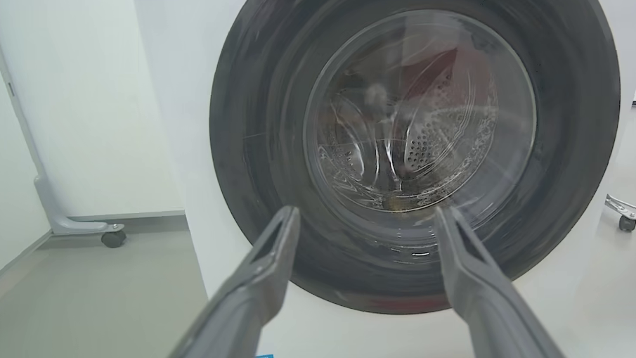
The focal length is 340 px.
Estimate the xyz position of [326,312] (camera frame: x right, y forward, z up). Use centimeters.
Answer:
(1.3, 51.7, -20.6)

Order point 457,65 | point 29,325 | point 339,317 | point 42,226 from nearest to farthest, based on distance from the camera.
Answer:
point 457,65 → point 339,317 → point 29,325 → point 42,226

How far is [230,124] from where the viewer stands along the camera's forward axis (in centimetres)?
39.2

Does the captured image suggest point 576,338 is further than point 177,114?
Yes

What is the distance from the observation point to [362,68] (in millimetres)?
403

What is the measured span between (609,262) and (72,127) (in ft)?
5.78

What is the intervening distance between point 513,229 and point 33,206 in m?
1.42

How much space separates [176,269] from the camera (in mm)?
1075

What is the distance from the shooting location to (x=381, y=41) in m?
0.38

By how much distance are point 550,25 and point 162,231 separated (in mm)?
1318

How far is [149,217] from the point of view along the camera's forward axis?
138.6cm

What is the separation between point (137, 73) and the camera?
1125mm

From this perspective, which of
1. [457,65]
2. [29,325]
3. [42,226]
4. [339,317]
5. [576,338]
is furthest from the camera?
[42,226]

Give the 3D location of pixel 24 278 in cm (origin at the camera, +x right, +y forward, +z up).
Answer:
(-86.7, 107.8, -29.7)

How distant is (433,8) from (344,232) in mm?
286

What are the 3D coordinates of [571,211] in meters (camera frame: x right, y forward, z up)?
(0.351, 0.428, -0.043)

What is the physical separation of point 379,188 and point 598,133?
0.948 ft

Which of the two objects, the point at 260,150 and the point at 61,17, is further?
the point at 61,17

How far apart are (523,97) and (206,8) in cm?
37.7

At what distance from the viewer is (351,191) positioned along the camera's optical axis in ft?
1.55

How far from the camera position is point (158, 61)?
0.40m

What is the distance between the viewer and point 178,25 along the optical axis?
1.266 feet
